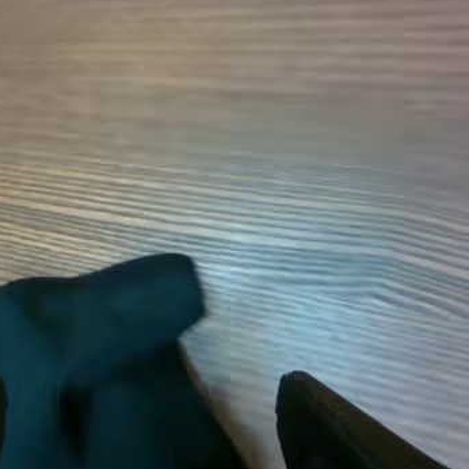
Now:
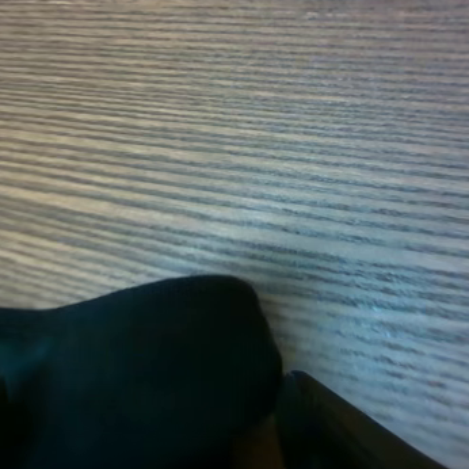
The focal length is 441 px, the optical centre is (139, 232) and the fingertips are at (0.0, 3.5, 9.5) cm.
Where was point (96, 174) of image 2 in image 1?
[99, 195]
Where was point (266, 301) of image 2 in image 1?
[197, 266]
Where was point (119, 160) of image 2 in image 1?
[113, 187]
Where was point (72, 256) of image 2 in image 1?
[86, 245]
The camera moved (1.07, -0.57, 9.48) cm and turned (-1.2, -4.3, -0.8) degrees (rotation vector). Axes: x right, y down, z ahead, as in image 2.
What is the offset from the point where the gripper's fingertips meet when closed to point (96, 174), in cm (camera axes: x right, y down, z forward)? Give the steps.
Same point in image 1: (99, 195)
Lens distortion: small
With the camera's turn undone = (99, 195) rotated by (1.2, 4.3, 0.8) degrees = (133, 186)
Disparity in x = 133 - 96 = 37 px
Pixels from centre = 133 - 139 = -6 px
Depth = (focal length * move right - pixels from centre * move ahead) / disparity = (441 * 1.07 - (-6) * 9.48) / 37 = (471.87 - (-56.88)) / 37 = 528.75 / 37 = 14.3 cm
Right of the camera = (x - centre x) * depth / focal length = (96 - 139) * 14.3 / 441 = -1.4 cm
Down from the camera = (y - centre y) * depth / focal length = (174 - 232) * 14.3 / 441 = -1.9 cm
Offset = (right, down, depth) - fingertips = (-1.4, -1.9, 14.3) - (0.0, 3.5, 9.5) = (-1.4, -5.4, 4.8) cm
Is that point where the fingertips would close? no
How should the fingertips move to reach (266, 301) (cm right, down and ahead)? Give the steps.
Same point in image 1: (197, 266)
Lens distortion: small
With the camera's turn undone = (197, 266) rotated by (1.2, 4.3, 0.8) degrees = (231, 258)
Disparity in y = 258 - 301 = -43 px
Pixels from centre = 258 - 232 = 26 px
Depth = (focal length * move down - pixels from centre * move ahead) / disparity = (441 * (-0.57) - 26 * 9.48) / (-43) = (-251.37 - 246.48) / (-43) = -497.85 / (-43) = 11.6 cm
Right of the camera = (x - centre x) * depth / focal length = (266 - 139) * 11.6 / 441 = 3.3 cm
Down from the camera = (y - centre y) * depth / focal length = (301 - 232) * 11.6 / 441 = 1.8 cm
Offset = (right, down, depth) - fingertips = (3.3, 1.8, 11.6) - (0.0, 3.5, 9.5) = (3.3, -1.7, 2.1) cm
Is that point where the fingertips would close? no
